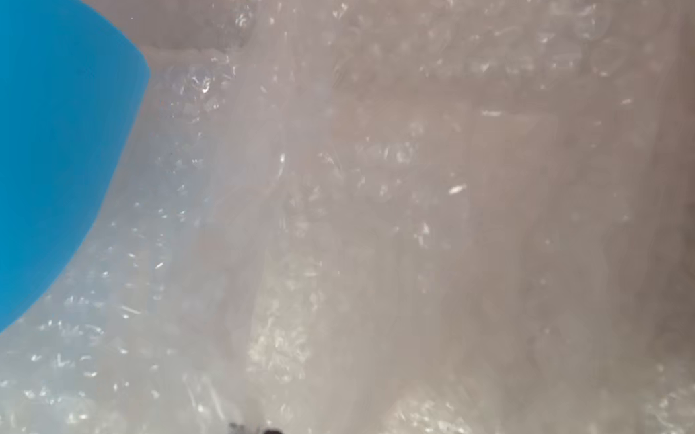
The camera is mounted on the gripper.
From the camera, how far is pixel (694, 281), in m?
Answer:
about 0.175 meters
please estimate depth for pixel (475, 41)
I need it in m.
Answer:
about 0.170 meters
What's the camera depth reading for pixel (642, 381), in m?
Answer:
about 0.176 meters
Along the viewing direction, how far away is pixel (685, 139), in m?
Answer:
about 0.173 meters
